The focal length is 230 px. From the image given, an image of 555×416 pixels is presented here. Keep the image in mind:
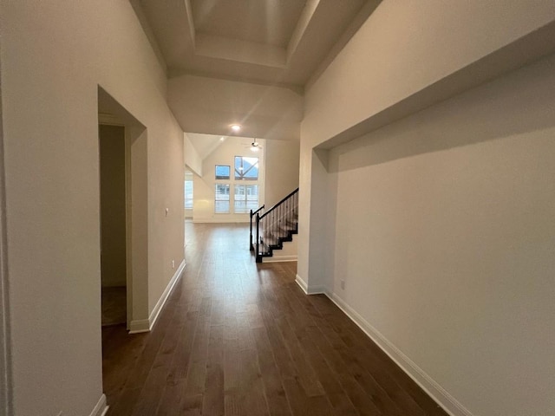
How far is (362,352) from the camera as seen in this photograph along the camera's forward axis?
7.29 feet

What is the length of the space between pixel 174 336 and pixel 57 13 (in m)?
2.60

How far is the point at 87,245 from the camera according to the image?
4.53 feet

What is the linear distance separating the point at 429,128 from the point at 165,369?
2921mm

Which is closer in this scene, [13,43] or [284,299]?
[13,43]

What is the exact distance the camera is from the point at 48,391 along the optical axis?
1.05m

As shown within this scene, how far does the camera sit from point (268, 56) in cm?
290

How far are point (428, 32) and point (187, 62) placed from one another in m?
2.59

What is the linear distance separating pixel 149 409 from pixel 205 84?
3.37m

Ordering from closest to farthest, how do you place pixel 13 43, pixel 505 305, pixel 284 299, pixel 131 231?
pixel 13 43 → pixel 505 305 → pixel 131 231 → pixel 284 299

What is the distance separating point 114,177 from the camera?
373 cm

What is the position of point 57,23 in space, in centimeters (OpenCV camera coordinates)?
(-103, -86, 108)

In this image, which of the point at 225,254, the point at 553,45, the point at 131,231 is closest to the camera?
the point at 553,45

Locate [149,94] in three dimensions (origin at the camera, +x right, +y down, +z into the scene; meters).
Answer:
(-1.30, -1.15, 2.35)

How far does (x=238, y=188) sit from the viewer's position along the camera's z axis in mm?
12570

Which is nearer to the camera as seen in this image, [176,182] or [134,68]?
[134,68]

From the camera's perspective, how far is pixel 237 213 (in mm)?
12531

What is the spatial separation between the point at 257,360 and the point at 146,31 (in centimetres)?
323

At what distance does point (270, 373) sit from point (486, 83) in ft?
8.48

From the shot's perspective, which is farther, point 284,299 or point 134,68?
point 284,299

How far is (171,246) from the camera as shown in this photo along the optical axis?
351 centimetres

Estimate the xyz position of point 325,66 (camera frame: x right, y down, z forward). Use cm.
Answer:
(59, -174, 284)

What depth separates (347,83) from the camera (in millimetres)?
2400
